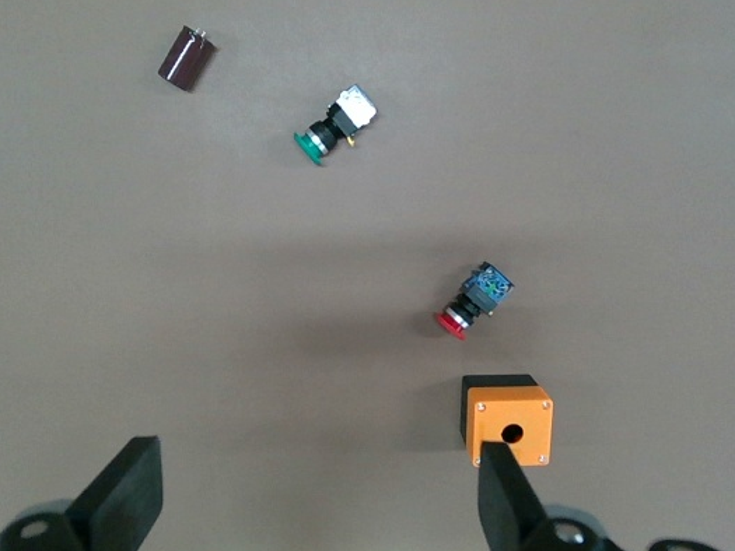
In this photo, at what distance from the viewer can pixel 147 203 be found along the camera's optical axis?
53.6 centimetres

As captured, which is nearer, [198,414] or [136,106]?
[136,106]

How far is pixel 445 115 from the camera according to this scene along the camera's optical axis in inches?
20.66

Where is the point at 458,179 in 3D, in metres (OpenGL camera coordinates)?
(0.091, 0.096, -0.540)

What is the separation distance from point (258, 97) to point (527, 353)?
38.2 cm

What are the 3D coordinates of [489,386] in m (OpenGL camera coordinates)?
(0.127, -0.116, -0.572)

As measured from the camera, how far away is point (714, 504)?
0.631 meters

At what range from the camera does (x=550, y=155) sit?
1.762 feet

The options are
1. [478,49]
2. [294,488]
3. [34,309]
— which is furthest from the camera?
[294,488]

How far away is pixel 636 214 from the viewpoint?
553 mm

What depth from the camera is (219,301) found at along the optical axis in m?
0.561

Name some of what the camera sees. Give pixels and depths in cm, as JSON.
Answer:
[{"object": "orange box", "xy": [508, 424], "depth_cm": 53.7}]

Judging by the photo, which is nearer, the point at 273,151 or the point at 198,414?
the point at 273,151

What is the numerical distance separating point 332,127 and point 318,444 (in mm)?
339

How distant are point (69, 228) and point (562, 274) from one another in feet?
1.662

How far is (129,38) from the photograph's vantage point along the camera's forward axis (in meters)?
0.500

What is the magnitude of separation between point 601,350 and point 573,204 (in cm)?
16.2

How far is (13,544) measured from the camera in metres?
0.101
